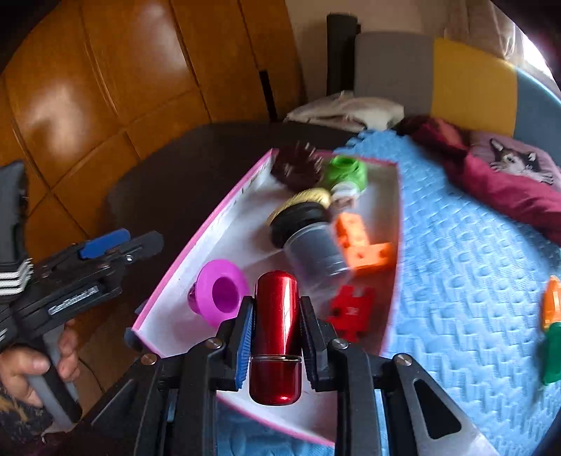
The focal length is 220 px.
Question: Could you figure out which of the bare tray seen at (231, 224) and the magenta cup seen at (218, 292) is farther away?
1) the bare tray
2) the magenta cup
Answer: 1)

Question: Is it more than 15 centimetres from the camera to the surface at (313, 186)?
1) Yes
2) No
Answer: 1)

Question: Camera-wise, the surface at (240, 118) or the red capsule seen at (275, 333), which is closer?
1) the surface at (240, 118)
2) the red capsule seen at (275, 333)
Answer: 2)

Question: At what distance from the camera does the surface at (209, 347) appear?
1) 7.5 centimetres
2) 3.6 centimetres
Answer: 1)

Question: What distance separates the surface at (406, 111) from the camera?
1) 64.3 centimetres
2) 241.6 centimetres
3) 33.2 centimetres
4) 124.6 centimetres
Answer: 1)

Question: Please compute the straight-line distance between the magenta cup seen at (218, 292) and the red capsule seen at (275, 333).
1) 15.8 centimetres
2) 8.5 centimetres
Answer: 2)

